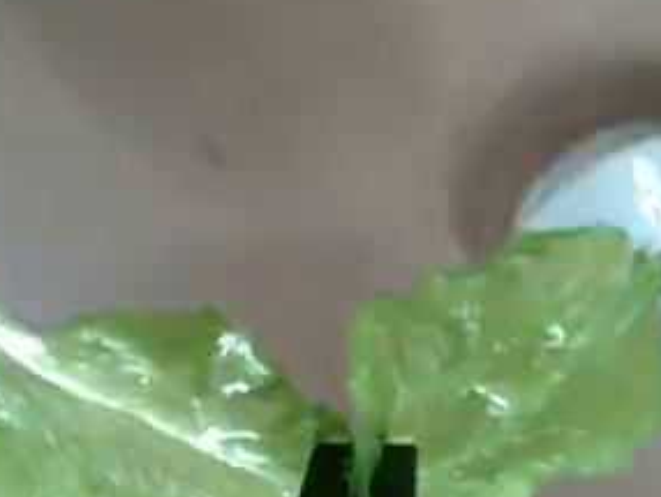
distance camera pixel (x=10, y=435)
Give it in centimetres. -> 16 centimetres.
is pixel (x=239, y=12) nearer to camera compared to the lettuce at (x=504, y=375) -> No.
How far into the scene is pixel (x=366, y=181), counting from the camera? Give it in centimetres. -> 36 centimetres.
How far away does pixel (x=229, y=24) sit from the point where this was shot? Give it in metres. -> 0.32 metres.
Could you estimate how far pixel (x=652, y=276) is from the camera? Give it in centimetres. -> 16 centimetres.
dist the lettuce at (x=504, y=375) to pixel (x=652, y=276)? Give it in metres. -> 0.03 metres.
